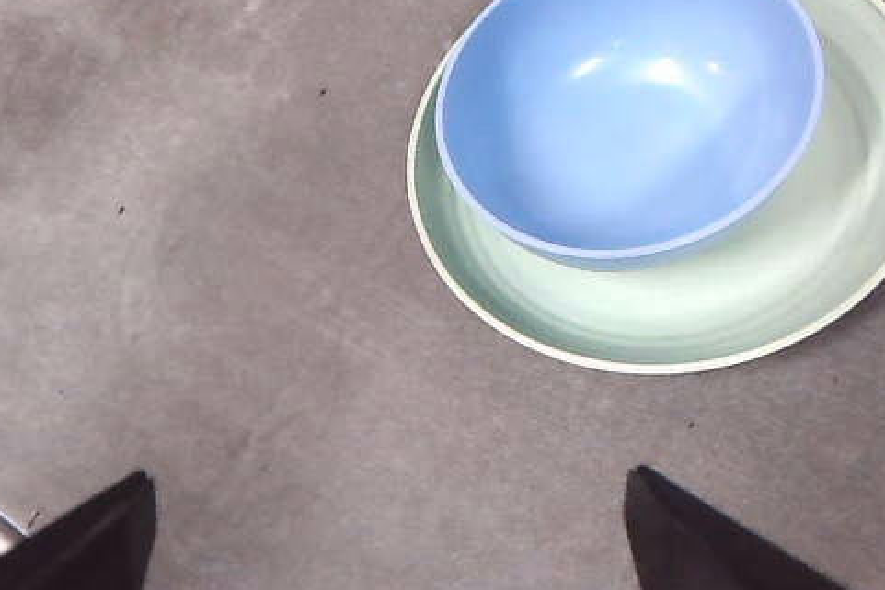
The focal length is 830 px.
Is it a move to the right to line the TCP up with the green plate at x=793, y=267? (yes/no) Yes
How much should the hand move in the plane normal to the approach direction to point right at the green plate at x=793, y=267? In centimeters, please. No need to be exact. 15 to the right; 3 down
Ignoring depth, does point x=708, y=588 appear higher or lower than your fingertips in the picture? Lower
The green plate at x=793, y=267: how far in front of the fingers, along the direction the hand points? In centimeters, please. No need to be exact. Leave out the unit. 19
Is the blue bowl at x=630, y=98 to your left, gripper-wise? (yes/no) No
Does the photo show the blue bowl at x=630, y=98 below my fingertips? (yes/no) No
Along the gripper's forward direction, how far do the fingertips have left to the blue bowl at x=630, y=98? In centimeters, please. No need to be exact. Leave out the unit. 27
